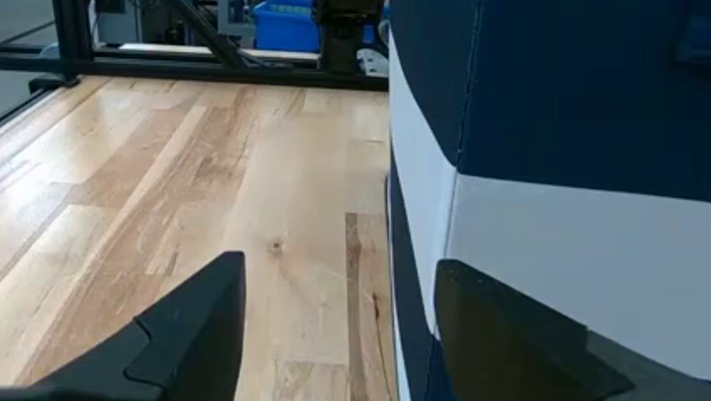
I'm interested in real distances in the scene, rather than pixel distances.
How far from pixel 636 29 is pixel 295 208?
1.101 feet

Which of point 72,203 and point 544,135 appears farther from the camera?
point 72,203

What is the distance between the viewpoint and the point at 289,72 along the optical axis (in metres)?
0.730

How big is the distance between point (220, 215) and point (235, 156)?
111 millimetres

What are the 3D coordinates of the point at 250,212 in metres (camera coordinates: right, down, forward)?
(-0.085, 0.009, 0.429)

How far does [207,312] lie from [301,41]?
219.4 centimetres

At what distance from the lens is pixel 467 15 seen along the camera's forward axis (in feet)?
0.442

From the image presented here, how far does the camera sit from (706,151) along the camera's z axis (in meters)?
0.144

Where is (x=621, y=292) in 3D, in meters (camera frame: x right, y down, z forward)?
(0.076, 0.027, 0.168)

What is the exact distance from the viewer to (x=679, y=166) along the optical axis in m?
0.147

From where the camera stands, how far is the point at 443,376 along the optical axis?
0.197m

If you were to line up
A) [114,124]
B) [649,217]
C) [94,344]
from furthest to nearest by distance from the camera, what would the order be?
1. [114,124]
2. [94,344]
3. [649,217]

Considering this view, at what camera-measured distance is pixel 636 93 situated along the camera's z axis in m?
0.137

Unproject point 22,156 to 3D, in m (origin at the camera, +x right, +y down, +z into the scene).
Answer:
(-0.314, -0.041, 0.476)

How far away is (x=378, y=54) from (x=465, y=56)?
0.634 metres

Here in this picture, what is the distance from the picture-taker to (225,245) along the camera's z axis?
385 mm

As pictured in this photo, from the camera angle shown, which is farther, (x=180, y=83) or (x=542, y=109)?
(x=180, y=83)

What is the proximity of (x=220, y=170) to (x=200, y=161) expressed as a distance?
2.6cm

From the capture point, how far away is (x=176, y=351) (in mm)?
64

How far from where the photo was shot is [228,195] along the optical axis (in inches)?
17.72

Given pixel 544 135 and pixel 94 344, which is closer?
pixel 544 135

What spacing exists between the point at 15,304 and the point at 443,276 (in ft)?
0.996

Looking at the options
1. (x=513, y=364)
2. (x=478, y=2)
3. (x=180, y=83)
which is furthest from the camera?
(x=180, y=83)
